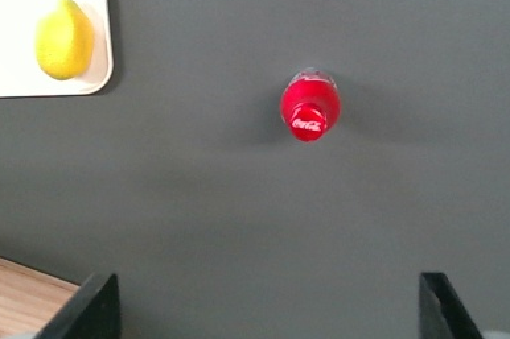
[request] Would shifting the gripper slightly rightward, as seen by the camera, bring it nearer to the yellow lemon?
[reply] no
[request] After an up-down flip of the picture, where would the small slim red coke bottle seen at x=311, y=96 sit relative to the yellow lemon: right or left?
[reply] right
[request] If you slide a card upward over the picture from the bottom, which of the small slim red coke bottle seen at x=311, y=96 or the yellow lemon disappears sooner?
[reply] the small slim red coke bottle
